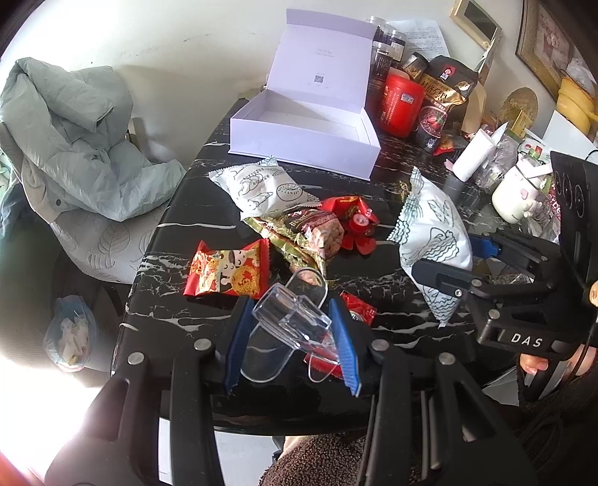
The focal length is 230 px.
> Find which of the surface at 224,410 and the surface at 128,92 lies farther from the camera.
the surface at 128,92
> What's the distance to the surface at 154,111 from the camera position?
about 24.9 in
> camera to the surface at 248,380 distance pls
about 5.8 in
